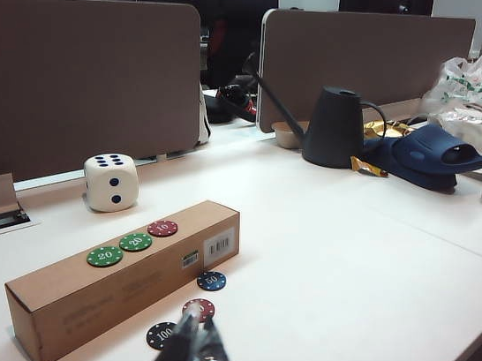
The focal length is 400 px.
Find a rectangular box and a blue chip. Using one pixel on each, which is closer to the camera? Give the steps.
Rectangular box: at (123, 274), depth ≈ 43.9 cm
Blue chip: at (211, 282), depth ≈ 52.3 cm
Depths: 43.9 < 52.3
Closer to the camera: rectangular box
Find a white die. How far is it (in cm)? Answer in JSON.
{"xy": [111, 183], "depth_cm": 68.2}
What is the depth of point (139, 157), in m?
0.897
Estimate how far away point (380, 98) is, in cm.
132.8
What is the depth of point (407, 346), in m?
0.435
